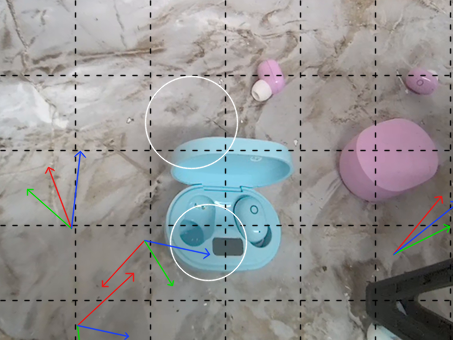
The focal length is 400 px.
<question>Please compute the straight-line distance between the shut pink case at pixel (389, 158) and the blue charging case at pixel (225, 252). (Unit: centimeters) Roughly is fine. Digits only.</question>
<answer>11</answer>
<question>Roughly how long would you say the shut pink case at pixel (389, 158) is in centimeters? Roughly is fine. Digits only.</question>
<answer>6</answer>
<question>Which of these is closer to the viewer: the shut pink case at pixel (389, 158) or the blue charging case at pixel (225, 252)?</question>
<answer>blue charging case</answer>
